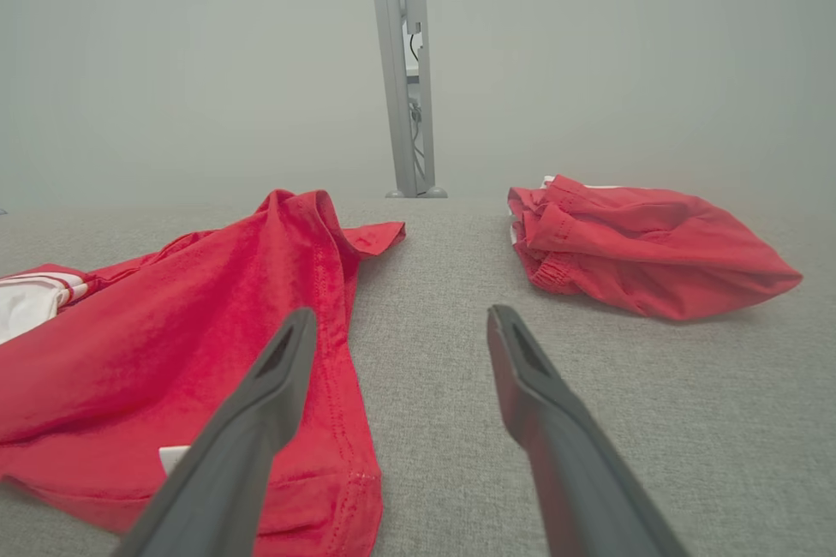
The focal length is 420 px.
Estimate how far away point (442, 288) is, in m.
0.298
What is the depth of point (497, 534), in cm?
16.9
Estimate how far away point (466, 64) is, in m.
0.651
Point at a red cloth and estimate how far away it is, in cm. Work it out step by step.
Pixel: (638, 247)
Edges: (644, 314), (661, 189)
Apparent span = √((661 - 644)² + (314 - 189)²) = 126 px
True span ≈ 7.6 cm
Distance = focal length × true span / apparent span = 420 × 7.6 / 126 = 25.3 cm
